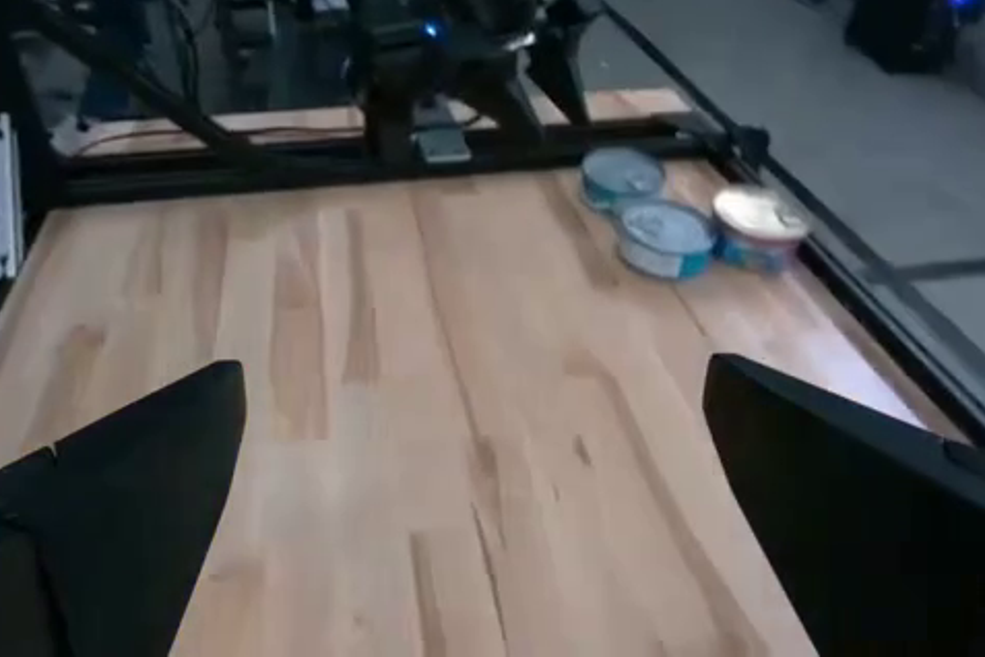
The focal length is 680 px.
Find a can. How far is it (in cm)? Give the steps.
Pixel: (668, 236)
Endpoints: (620, 239), (713, 239)
Span in the image = 713 − 620 = 93 px
True span ≈ 8.2 cm
Depth = focal length × true span / span in the image = 680 × 8.2 / 93 = 60.0 cm
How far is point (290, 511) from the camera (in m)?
0.431
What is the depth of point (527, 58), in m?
0.556
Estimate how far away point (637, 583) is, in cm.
39.7
